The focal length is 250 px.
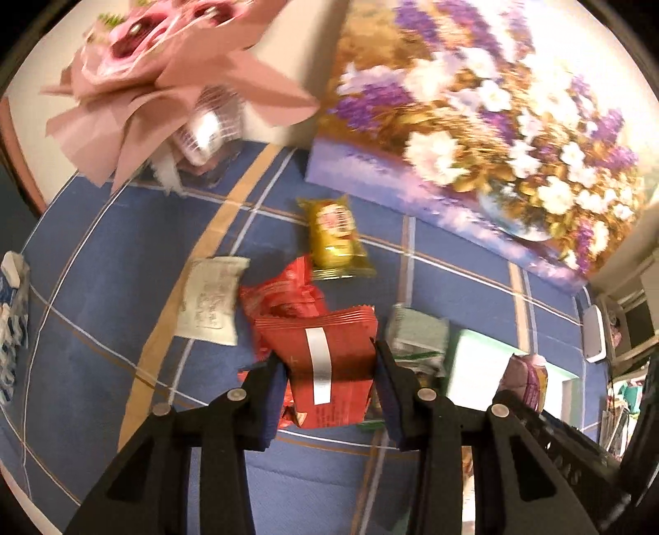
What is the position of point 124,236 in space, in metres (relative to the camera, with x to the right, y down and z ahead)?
(-0.265, -0.059, 0.245)

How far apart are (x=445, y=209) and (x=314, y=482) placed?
14.33 inches

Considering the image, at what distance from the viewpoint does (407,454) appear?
0.196 m

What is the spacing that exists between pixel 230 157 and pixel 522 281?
51.5 cm

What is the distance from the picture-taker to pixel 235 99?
0.203 metres

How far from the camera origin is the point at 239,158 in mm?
344

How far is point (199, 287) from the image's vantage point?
0.220 m

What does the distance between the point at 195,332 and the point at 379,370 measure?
18.4 centimetres

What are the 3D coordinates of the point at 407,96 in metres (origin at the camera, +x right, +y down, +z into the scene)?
(0.091, -0.213, 0.220)

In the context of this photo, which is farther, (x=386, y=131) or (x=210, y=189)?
(x=210, y=189)

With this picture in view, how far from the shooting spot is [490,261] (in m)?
0.340

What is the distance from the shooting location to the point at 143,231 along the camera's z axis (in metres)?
0.254

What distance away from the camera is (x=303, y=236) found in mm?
293

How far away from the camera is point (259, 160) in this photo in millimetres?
348

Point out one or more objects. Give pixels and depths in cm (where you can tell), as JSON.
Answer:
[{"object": "pink wrapped bouquet", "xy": [156, 70]}, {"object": "floral painting", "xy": [494, 124], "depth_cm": 21.1}, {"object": "white sachet", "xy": [212, 301], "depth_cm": 21.8}, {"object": "yellow packet", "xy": [335, 237], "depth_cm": 24.6}, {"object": "blue checked cloth", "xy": [103, 288]}, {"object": "pale green packet", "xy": [417, 336], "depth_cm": 22.8}]

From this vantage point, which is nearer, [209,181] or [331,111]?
[331,111]

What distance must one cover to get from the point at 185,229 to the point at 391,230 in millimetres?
264

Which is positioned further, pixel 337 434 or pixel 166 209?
pixel 166 209
